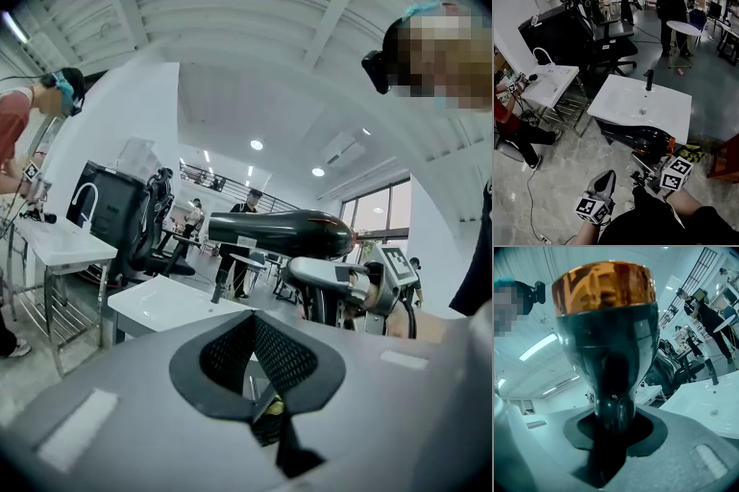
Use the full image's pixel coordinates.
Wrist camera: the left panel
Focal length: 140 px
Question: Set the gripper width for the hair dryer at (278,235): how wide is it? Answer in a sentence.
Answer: It's about 2.4 inches across.

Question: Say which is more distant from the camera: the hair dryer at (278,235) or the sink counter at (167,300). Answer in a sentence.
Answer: The sink counter is the farther one.

